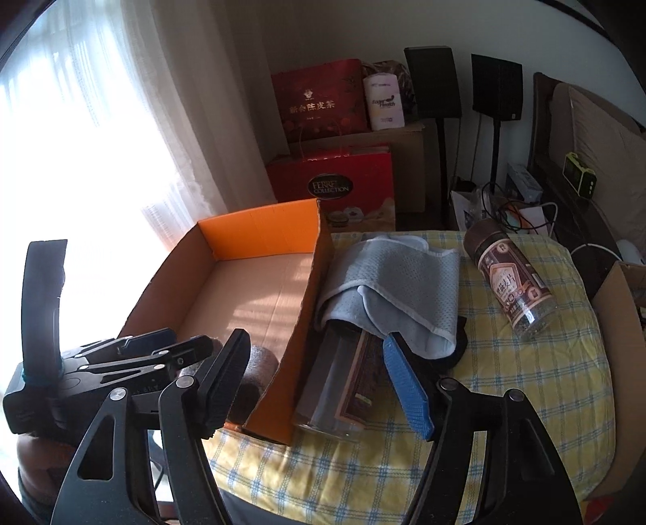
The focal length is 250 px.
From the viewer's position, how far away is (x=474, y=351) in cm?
22.0

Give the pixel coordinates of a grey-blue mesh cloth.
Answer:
(396, 275)

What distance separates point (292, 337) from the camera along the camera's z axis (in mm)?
187

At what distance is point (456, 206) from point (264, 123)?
0.565 metres

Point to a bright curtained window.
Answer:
[101, 141]

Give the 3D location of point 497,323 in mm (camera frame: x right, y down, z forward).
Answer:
(214, 66, 232)

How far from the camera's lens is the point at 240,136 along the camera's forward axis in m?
0.415

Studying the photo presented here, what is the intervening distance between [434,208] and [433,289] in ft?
1.764

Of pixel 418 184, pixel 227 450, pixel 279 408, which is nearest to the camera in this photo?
pixel 279 408

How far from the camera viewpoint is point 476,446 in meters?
0.149

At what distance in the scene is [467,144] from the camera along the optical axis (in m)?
0.741

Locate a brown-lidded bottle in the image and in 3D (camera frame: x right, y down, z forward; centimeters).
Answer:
(509, 279), at (21.2, 1.2, 21.3)

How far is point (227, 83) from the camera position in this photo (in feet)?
1.139

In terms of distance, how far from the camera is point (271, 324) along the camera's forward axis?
0.312m

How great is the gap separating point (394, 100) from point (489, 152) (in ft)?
1.677

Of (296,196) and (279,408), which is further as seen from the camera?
(296,196)

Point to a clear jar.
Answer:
(339, 388)

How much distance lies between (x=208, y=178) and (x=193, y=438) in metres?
0.392

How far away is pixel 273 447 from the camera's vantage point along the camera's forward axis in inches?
7.77

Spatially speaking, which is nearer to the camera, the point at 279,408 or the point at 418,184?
the point at 279,408

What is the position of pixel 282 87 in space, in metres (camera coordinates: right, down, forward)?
(-0.087, -0.456, 0.504)
